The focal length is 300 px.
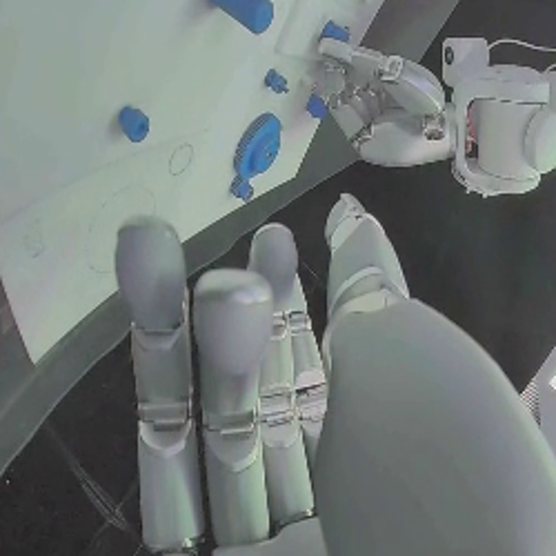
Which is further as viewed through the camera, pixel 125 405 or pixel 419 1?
pixel 125 405

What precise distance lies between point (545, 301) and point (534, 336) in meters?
0.137

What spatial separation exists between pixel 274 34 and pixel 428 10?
1.304ft

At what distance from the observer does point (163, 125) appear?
0.182 meters

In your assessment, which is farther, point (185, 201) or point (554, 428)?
point (554, 428)

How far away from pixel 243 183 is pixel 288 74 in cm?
10.0

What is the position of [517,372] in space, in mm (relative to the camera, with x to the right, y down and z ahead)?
(1013, 308, 968)

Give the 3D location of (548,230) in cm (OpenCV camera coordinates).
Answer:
(98.2, -18.8, 80.6)

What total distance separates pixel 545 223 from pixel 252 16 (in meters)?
1.196

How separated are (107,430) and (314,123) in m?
0.667

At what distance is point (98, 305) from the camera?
0.242 m

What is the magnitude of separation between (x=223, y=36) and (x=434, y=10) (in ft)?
1.661

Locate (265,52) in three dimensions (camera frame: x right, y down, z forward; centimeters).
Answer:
(-1.8, -14.9, 23.1)

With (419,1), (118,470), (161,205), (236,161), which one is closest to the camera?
(161,205)

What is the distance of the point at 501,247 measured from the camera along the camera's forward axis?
0.890 meters

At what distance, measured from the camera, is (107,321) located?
0.266 metres

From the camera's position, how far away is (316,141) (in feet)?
1.505

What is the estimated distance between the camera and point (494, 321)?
0.962m

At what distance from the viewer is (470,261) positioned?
94.5 centimetres

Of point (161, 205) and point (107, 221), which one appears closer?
point (107, 221)

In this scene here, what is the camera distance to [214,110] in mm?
224

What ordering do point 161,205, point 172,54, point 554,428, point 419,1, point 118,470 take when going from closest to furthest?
point 172,54 < point 161,205 < point 419,1 < point 118,470 < point 554,428

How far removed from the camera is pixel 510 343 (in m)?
0.954
